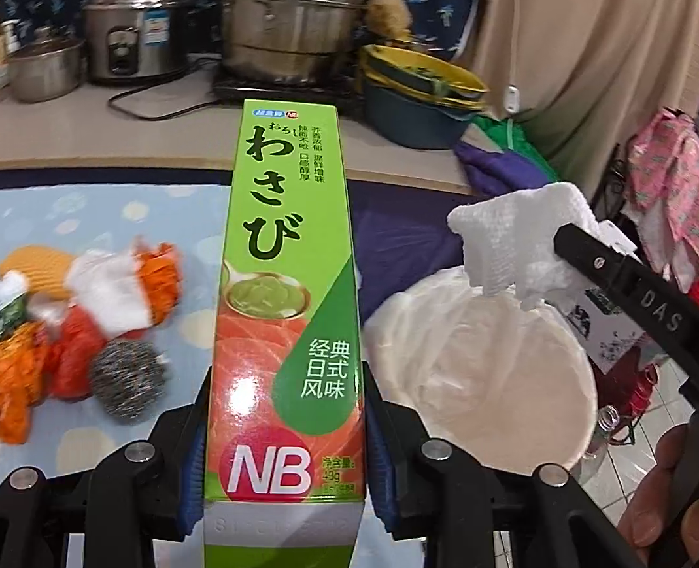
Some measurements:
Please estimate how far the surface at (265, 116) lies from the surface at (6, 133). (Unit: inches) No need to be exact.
26 inches.
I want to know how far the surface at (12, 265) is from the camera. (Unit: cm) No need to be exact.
29 centimeters.
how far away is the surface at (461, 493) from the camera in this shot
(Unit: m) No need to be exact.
0.07 meters.
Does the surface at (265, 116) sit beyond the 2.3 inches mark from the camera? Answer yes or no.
Yes.
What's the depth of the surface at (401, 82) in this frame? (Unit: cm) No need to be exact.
59 centimeters.
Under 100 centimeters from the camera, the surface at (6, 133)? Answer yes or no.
Yes.
